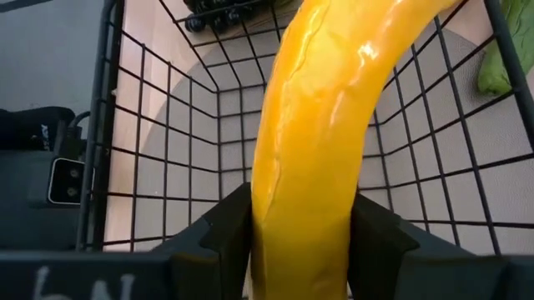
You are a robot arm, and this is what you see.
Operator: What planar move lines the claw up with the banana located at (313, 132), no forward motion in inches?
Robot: 0.1 inches right, then 1.3 inches up.
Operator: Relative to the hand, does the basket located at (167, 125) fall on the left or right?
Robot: Left.
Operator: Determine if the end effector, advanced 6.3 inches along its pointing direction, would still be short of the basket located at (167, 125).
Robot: No.
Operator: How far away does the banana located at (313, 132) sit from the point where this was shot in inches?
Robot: Roughly 2.8 inches.
